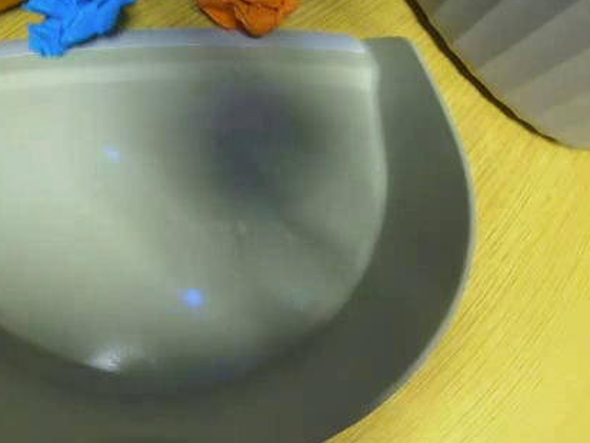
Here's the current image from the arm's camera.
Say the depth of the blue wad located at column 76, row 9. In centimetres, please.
14.0
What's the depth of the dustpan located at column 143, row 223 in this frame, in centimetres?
14.9
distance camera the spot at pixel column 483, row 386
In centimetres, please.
18.3
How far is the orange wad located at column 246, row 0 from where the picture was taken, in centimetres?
16.1
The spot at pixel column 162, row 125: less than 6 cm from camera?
no
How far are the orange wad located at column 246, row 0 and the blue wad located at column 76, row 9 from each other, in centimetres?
6.6
